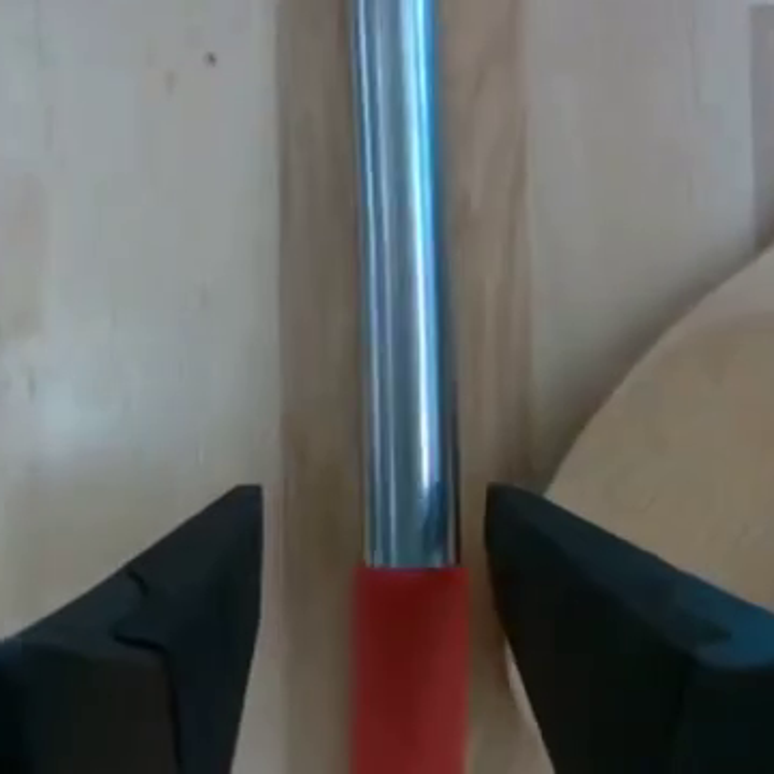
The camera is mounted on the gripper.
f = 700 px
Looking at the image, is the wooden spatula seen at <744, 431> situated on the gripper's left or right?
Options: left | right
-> right
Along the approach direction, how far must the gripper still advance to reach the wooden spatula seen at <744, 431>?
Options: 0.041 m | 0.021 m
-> 0.021 m
